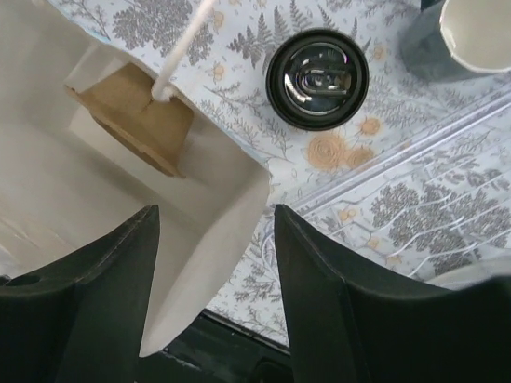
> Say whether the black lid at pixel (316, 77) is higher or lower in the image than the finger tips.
higher
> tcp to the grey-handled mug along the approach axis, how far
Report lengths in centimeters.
20.5 cm
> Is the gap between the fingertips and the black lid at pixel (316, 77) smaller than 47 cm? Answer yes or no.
yes
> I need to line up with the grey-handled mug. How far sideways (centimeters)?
right: 20.9 cm
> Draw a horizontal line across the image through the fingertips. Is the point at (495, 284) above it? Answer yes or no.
no
